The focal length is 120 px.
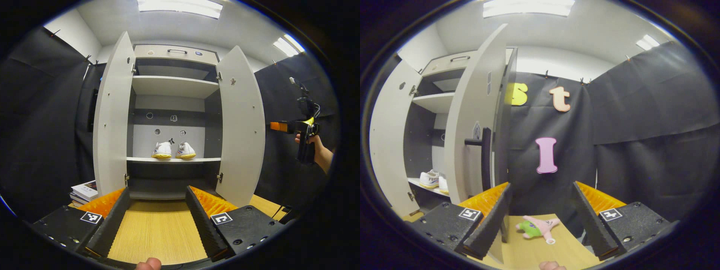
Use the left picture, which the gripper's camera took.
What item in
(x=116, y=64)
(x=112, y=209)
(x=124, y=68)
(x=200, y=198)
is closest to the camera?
(x=112, y=209)

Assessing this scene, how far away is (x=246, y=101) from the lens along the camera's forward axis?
15.36 inches

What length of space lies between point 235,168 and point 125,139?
1.653ft

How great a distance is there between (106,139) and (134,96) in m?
0.495

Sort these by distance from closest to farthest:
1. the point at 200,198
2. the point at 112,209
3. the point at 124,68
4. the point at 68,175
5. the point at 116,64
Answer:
the point at 112,209, the point at 200,198, the point at 116,64, the point at 124,68, the point at 68,175

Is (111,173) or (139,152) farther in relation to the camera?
(139,152)

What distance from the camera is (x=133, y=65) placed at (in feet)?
1.724

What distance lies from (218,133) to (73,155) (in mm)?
1094

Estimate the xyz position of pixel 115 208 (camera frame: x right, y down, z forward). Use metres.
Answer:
(-0.059, 0.081, 0.082)

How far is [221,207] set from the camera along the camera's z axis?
92 millimetres

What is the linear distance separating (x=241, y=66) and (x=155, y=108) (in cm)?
60.1

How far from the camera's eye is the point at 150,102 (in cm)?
76.7

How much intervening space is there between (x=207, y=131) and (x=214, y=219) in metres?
0.742

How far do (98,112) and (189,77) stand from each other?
2.491 feet

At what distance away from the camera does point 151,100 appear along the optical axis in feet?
2.516

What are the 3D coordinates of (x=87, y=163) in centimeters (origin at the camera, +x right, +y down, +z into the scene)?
(-77.4, 28.3, 77.3)

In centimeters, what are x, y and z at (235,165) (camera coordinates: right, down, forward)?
(23.3, 13.9, 44.7)

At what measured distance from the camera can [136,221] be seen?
0.408 meters

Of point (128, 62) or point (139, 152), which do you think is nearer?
point (128, 62)

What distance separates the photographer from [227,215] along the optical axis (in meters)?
0.071

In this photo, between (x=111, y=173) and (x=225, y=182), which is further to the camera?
(x=225, y=182)

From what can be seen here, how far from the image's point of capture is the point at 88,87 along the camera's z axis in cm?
81.6

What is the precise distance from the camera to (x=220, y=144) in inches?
23.50
